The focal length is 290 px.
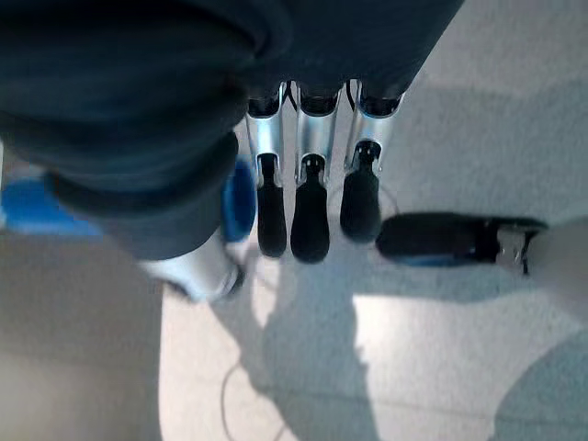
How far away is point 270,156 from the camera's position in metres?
0.12

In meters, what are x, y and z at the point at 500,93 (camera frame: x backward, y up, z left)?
(-0.396, 0.192, -0.298)

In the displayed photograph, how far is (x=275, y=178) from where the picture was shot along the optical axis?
12.2 cm

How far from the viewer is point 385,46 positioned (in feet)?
0.23

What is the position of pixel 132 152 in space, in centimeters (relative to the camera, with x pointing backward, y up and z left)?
(-8.6, 2.4, 4.4)

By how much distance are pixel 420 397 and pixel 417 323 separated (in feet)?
0.33

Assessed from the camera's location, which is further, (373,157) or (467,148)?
(467,148)

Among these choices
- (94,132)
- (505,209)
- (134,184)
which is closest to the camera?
(94,132)

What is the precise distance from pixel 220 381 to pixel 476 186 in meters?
0.47

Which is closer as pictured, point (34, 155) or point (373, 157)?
point (34, 155)

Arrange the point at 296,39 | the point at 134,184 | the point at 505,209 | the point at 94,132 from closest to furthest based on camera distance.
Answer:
the point at 296,39 → the point at 94,132 → the point at 134,184 → the point at 505,209

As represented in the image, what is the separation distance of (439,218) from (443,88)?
0.18 metres

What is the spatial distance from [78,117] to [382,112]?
0.10 metres

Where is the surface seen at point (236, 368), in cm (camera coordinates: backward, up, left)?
(-45.0, -20.7, 6.8)

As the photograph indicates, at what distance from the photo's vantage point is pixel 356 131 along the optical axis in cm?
11.8

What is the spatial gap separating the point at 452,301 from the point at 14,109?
47.7 centimetres

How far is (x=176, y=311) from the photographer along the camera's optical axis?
0.46m

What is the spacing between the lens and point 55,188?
0.366ft

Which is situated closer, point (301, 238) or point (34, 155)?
point (34, 155)

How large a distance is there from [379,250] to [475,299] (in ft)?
0.47

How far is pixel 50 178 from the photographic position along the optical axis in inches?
4.35

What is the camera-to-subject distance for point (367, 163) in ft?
0.39

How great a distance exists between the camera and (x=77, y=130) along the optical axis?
0.266ft
